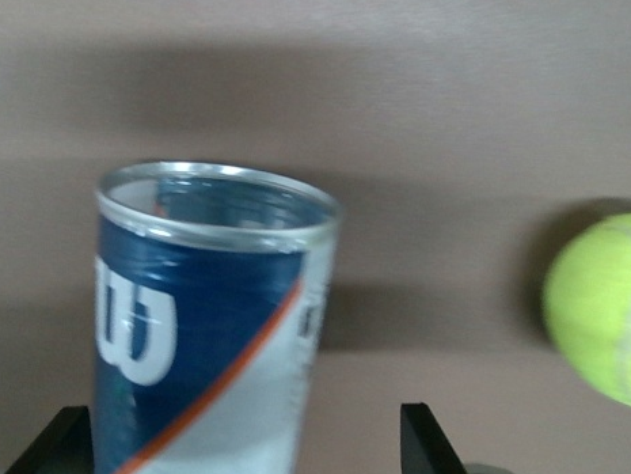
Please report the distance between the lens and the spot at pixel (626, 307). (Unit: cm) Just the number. 15.6
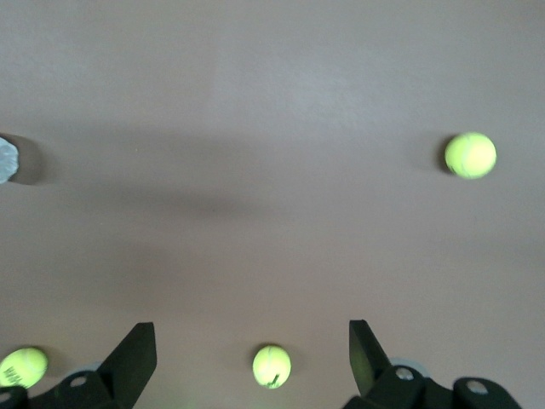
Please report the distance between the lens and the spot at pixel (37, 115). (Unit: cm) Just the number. 50.2
